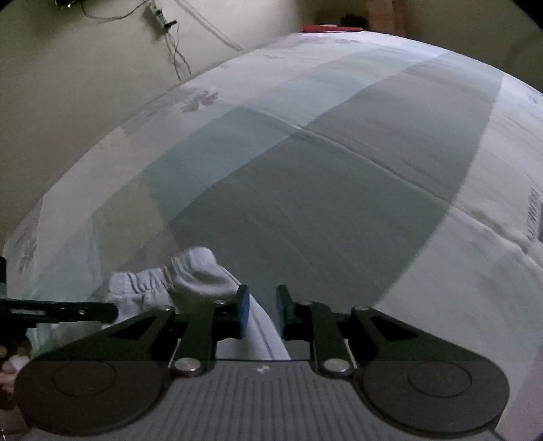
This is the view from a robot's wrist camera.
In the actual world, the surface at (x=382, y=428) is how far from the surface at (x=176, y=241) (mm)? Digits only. 290
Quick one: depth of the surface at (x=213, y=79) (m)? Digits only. 0.609
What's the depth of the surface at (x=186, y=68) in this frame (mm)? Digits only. 1124
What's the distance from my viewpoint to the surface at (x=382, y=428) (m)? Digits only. 0.035
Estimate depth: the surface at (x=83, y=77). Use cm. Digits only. 82.2
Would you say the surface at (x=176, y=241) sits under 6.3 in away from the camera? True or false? False.
